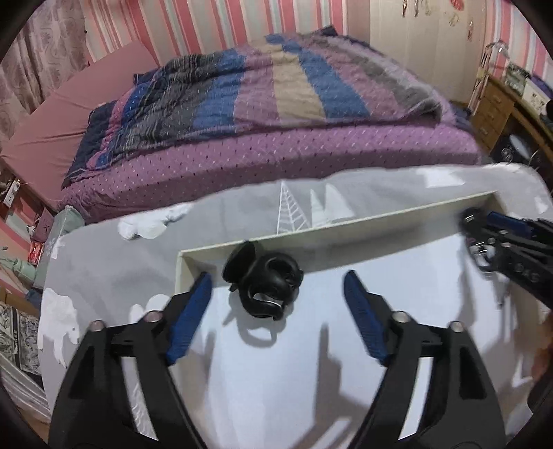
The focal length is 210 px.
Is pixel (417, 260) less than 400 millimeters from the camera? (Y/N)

Y.

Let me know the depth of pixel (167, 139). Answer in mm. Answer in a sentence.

Pixel (167, 139) sits 724 millimeters from the camera.

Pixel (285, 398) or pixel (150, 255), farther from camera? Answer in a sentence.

Comparing pixel (285, 398) with pixel (150, 255), the object at greater depth is pixel (150, 255).

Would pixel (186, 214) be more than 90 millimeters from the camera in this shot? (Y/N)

Y.

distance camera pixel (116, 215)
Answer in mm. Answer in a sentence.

Pixel (116, 215) has a depth from the camera of 797 millimeters.

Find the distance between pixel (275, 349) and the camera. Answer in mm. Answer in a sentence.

Seen from the camera, pixel (275, 349) lies at a depth of 136 millimeters.

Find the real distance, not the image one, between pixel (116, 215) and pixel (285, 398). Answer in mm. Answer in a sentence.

The direct distance between pixel (116, 215) and pixel (285, 398) works out to 1028 millimeters.

